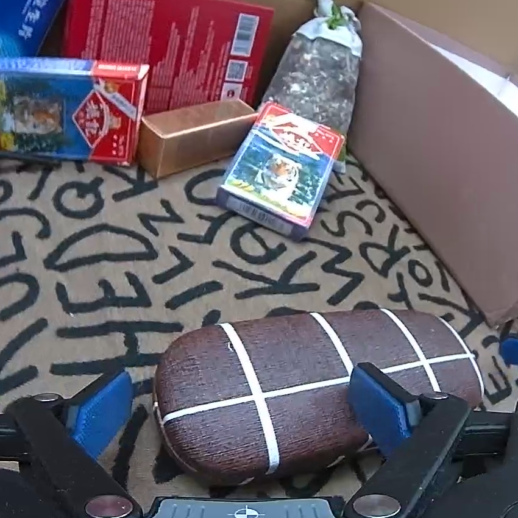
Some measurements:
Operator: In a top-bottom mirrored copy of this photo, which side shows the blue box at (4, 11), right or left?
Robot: left
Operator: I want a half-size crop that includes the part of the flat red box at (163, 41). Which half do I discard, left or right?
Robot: right
